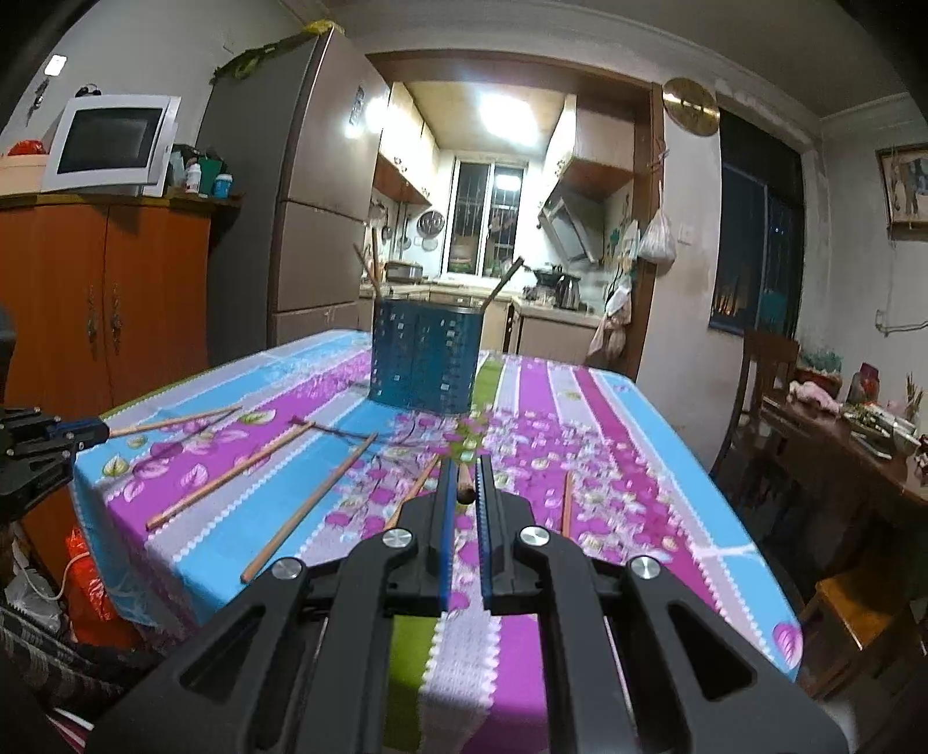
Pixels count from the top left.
(1) Which is nearer in depth, the cloth near 465,674 or the refrigerator?
a. the cloth
b. the refrigerator
Solution: a.
(2) Ignore everything else; how wide is the blue utensil holder?
a. 143 mm
b. 273 mm
Solution: a.
(3) How far is the refrigerator near 294,129 to the cloth near 465,674?
a. 298 mm
b. 617 mm
c. 1277 mm
d. 144 mm
Solution: c.
(4) What's the z-distance of the blue utensil holder from the camera?
a. 763 mm
b. 447 mm
Solution: b.
